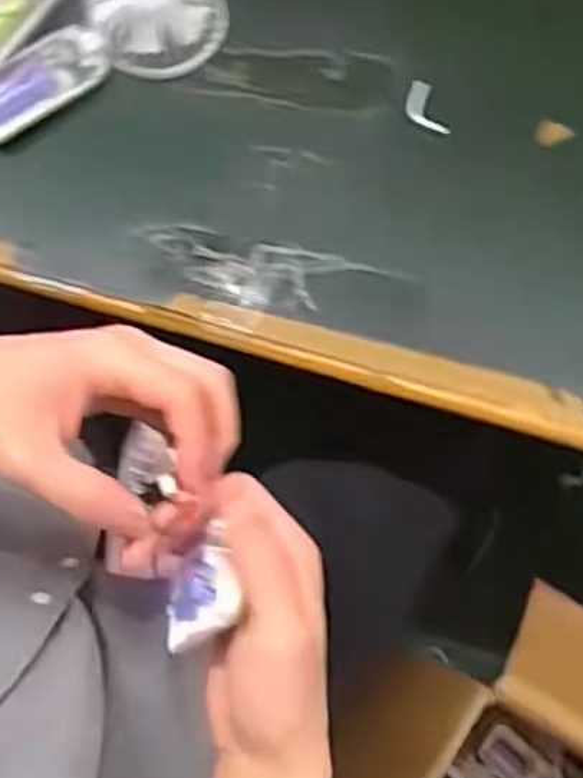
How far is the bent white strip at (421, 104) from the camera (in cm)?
58.4
